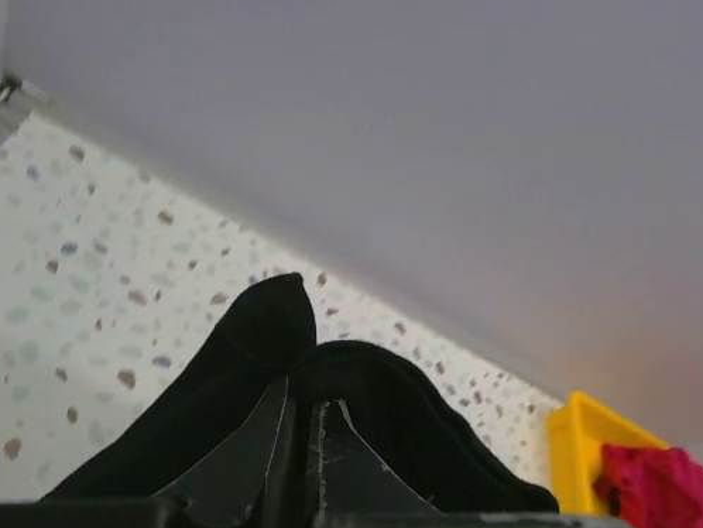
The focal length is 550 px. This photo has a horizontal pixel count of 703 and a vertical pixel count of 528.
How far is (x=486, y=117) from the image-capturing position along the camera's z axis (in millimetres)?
579

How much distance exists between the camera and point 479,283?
29.31 inches

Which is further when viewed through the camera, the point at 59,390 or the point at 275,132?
the point at 275,132

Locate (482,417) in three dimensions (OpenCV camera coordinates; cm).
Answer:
(17.7, 20.9, 74.0)

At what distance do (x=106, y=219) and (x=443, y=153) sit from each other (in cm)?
36.9

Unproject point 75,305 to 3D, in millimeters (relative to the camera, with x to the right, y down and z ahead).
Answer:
(-259, 39, 506)

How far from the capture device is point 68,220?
55.0 cm

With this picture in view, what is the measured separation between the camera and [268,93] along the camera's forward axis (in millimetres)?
588

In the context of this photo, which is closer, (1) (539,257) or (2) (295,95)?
(2) (295,95)

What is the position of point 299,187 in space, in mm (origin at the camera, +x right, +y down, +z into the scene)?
(-62, -92, 670)

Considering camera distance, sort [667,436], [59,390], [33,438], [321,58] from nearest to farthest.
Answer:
1. [33,438]
2. [59,390]
3. [321,58]
4. [667,436]

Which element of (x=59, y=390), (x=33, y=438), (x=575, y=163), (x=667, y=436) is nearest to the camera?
(x=33, y=438)

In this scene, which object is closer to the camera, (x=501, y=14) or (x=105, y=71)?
(x=501, y=14)

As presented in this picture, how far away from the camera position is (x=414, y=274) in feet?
2.455

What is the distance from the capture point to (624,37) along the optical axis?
0.509 metres

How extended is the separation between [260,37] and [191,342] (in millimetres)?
310

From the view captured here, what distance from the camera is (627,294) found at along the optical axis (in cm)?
72.7

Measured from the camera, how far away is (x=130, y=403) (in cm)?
48.4

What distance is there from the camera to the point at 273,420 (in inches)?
4.19

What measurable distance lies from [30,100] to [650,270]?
0.761 metres

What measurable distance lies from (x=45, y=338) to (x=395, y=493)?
0.487m

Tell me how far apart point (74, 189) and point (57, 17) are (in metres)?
0.171

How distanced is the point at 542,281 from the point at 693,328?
0.231 meters
